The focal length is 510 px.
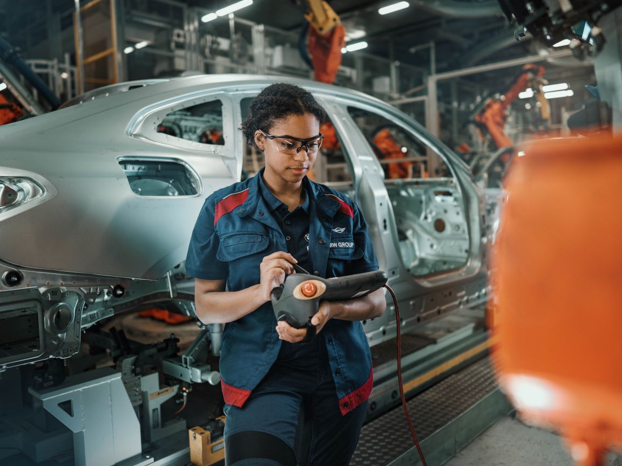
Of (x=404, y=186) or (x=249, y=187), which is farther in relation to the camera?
(x=404, y=186)

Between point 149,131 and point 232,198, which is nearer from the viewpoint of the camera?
point 232,198

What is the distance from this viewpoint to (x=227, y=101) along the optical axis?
8.20 feet

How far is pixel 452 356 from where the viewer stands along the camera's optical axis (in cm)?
379

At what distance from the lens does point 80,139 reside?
6.59ft

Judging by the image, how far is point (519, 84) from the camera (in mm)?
10428

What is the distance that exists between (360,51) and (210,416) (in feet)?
45.3

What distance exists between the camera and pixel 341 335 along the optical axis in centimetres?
156

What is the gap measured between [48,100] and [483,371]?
216 inches

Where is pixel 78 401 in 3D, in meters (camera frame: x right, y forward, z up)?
(-0.94, 2.05, -0.68)

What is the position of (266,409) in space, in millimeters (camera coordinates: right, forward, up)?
(-123, 1423, -493)

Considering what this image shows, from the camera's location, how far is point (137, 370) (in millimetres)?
2556

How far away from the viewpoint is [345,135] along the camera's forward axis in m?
3.00

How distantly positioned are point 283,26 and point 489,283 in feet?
37.3

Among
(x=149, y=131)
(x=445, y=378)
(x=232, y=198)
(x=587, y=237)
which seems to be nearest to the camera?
(x=587, y=237)

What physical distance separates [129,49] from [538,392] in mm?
9647

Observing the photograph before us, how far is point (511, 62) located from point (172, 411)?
6729 mm

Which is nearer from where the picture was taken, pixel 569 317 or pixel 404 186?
pixel 569 317

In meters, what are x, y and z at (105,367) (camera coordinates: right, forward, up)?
(-0.91, 2.25, -0.60)

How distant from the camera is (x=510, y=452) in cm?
280

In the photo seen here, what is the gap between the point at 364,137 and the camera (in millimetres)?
3134

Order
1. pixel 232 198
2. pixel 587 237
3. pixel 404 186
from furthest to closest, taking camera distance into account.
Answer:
pixel 404 186 > pixel 232 198 > pixel 587 237

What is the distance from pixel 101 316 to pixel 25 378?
1.14 metres
